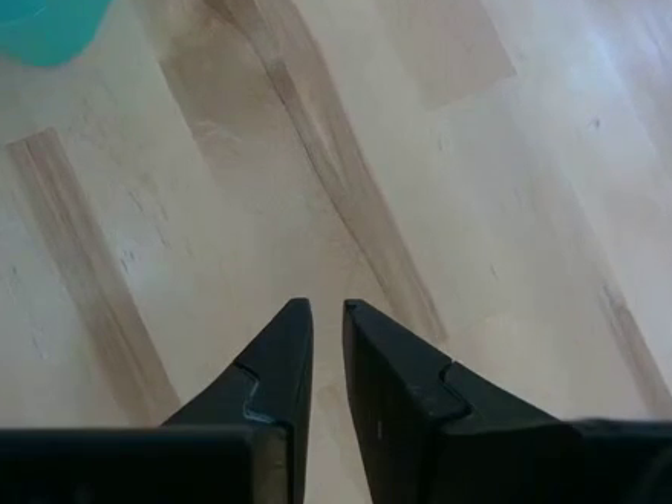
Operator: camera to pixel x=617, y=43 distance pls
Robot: Roughly 22.3 centimeters from the viewpoint.
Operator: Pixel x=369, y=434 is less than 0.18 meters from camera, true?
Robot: yes
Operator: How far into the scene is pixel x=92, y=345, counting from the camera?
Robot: That's 16.8 centimeters.
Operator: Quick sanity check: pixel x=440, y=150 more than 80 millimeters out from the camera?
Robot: yes
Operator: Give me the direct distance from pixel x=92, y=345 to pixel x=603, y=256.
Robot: Best guess: 20.2 centimeters.
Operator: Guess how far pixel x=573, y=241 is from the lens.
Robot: I'd say 21.2 centimeters.
